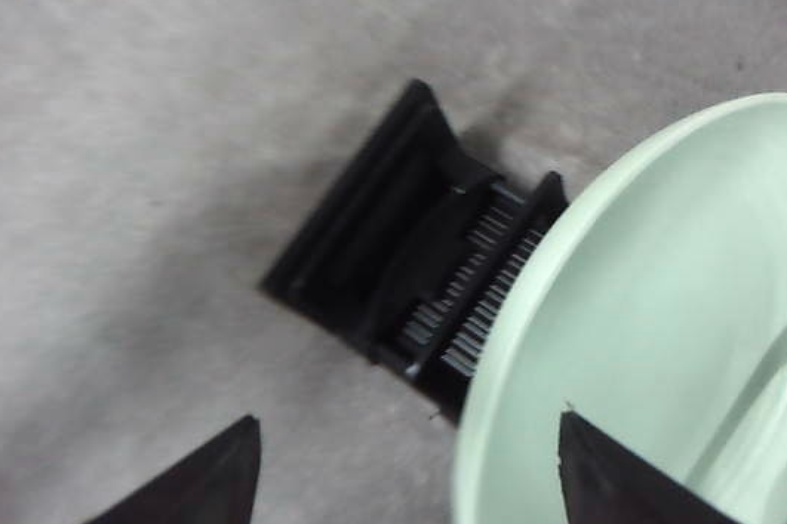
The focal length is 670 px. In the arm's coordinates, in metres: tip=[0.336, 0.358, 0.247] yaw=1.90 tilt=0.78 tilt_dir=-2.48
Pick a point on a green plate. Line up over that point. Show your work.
Green plate: pixel (688, 308)
Going straight down, the gripper lands at: (472, 462)
Gap right in the image ≈ 0.063 m
Gap up in the image ≈ 0.057 m
Image right, in the arm's axes = (cos(yaw), sin(yaw)) = (cos(1.90), sin(1.90)) = (-0.323, 0.946)
Image up, in the arm's axes = (-sin(yaw), cos(yaw)) = (-0.946, -0.323)
Move = gap right × image right + gap up × image up = 0.063 × (-0.323, 0.946) + 0.057 × (-0.946, -0.323) = (-0.074, 0.041) m
Target = tip + move = (0.336, 0.358) + (-0.074, 0.041) = (0.262, 0.399) m
Distance to move = √((-0.074)² + 0.041²) = 0.085 m
Lined up already (within 0.02 m)? 0.085 ≥ 0.02, so no
